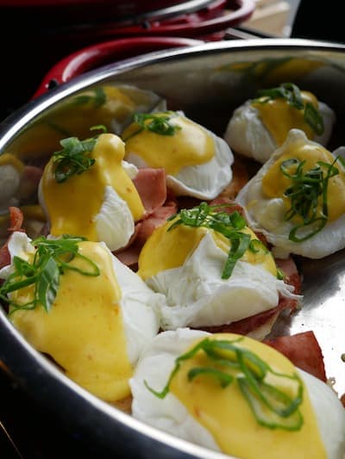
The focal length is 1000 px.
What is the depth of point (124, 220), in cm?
47.1
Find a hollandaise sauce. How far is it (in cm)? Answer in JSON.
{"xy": [83, 325], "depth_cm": 39.5}
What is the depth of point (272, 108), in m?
0.541
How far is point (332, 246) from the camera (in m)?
0.492
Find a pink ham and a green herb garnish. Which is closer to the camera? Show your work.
Pink ham: pixel (145, 233), depth ≈ 48.6 cm
Green herb garnish: pixel (247, 382), depth ≈ 35.5 cm
Compare the depths: 35.5 < 48.6
Closer to the camera: green herb garnish
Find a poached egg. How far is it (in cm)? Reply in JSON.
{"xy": [205, 277], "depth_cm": 43.1}
